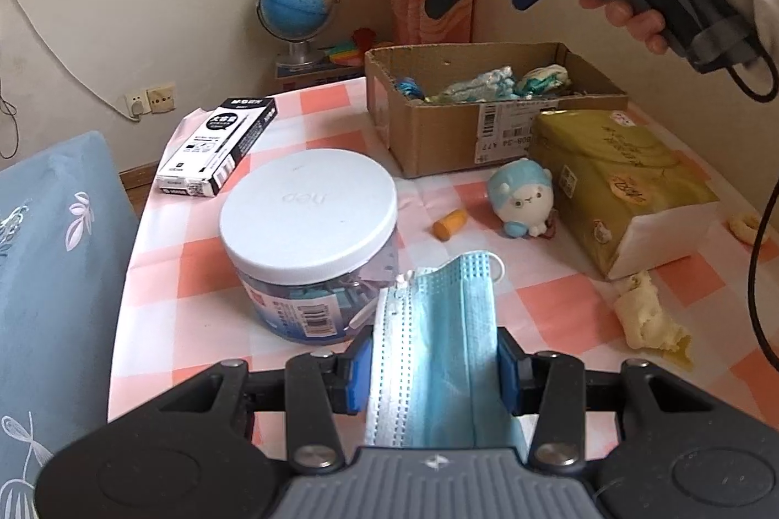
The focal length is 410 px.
(1) If the orange cap seen at (450, 224) and the gold tissue pack swapped places, which one would move rightward in the picture, the gold tissue pack or the orange cap seen at (450, 224)?
Solution: the orange cap
(2) If a person has spotted the gold tissue pack, is looking leftward in the picture the right advice for finding the folded blue face mask?
Solution: yes
(3) Coming at the folded blue face mask from the same side as the plastic jar: is that the left or right in the camera image?
Solution: left
(4) Does the right half of the photo contain less or more of the crumpled cream cloth seen at (647, 314) than the left half?
Solution: more
(5) In a Cartesian frame with y pointing up over the image, would subtracting the y of the orange cap seen at (450, 224) from the y of the folded blue face mask give a negative or positive number?
Solution: negative
